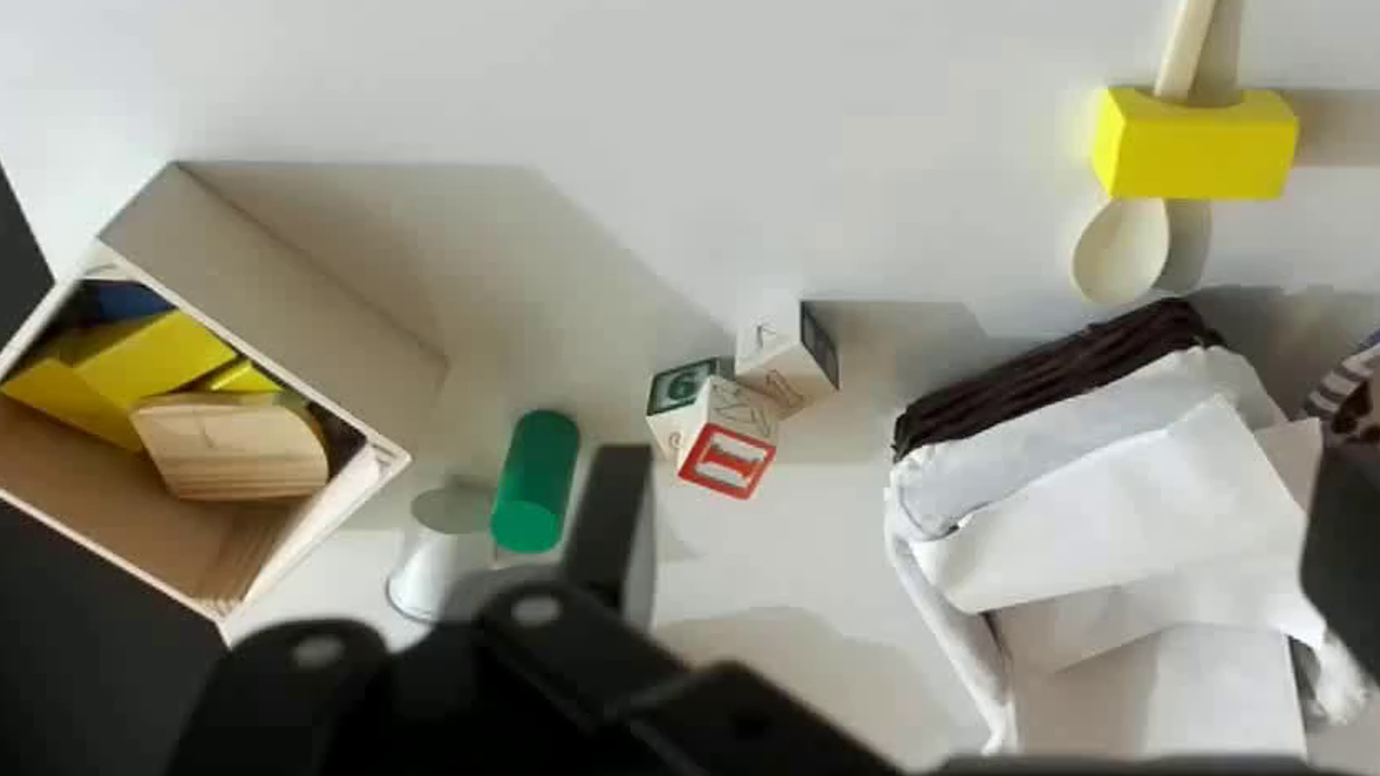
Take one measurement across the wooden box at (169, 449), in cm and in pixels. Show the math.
True span ≈ 14.4 cm
Edge pixels: (94, 551), (310, 263)
Span in pixels = √((310 - 94)² + (551 - 263)²) = 360 px
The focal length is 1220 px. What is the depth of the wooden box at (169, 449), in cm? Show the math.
Depth = focal length · true span / span in pixels = 1220 · 14.4 / 360 = 48.8 cm
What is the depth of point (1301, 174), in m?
0.450
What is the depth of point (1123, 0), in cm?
41.6
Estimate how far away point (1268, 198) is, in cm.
42.7
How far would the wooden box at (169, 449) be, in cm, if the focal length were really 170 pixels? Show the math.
Depth = focal length · true span / span in pixels = 170 · 14.4 / 360 = 6.8 cm
